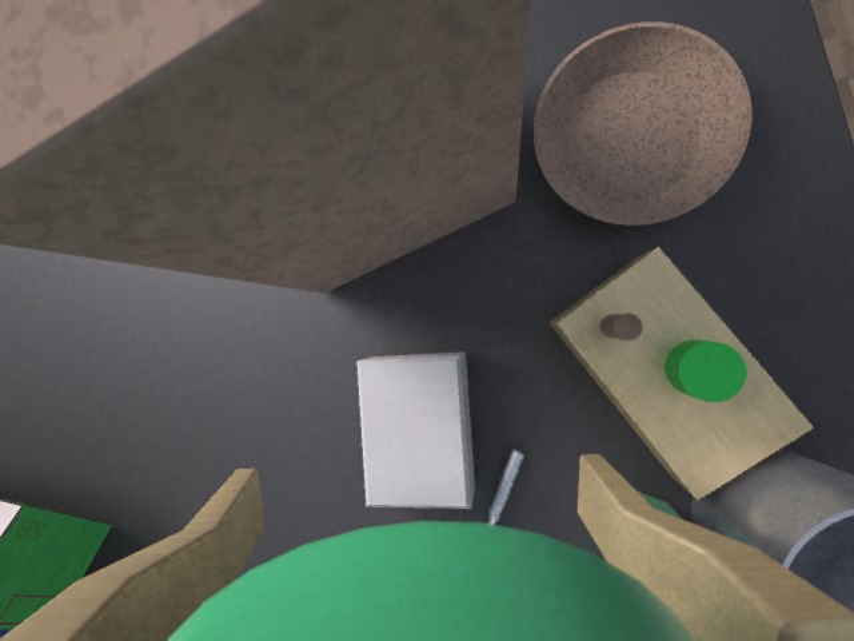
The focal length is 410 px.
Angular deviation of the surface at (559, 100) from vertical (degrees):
43°
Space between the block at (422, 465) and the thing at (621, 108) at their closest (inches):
2.5 inches
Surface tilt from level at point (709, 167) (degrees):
48°
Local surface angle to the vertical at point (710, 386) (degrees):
90°
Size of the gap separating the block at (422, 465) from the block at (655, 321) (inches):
1.3 inches
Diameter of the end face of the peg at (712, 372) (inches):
0.7 inches
